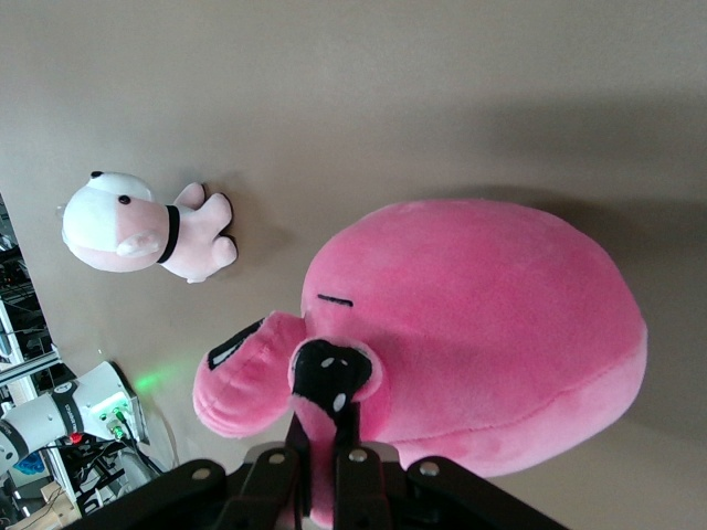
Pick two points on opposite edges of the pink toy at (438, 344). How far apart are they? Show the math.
True span ≈ 19.3 cm
Edges: (235, 435), (614, 267)
Span in pixels = √((614 − 235)² + (435 − 267)²) = 415 px
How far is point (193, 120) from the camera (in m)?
0.537
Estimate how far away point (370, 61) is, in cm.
34.7
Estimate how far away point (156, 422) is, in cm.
104.7
